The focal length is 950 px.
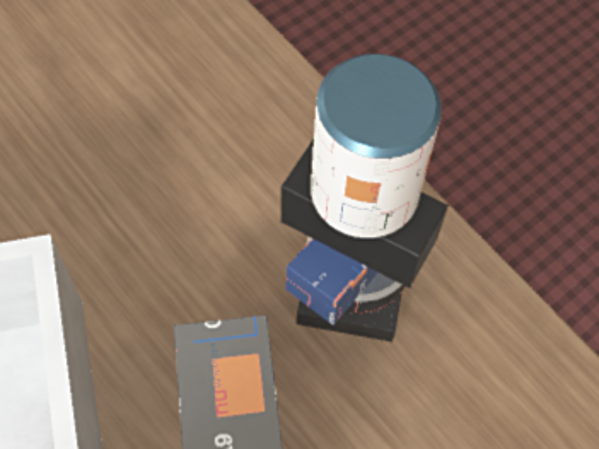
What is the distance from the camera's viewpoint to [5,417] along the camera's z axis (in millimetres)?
736

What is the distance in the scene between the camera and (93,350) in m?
0.77

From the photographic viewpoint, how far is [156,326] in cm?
77.5

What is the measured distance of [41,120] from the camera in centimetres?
86.2

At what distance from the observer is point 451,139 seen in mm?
1859
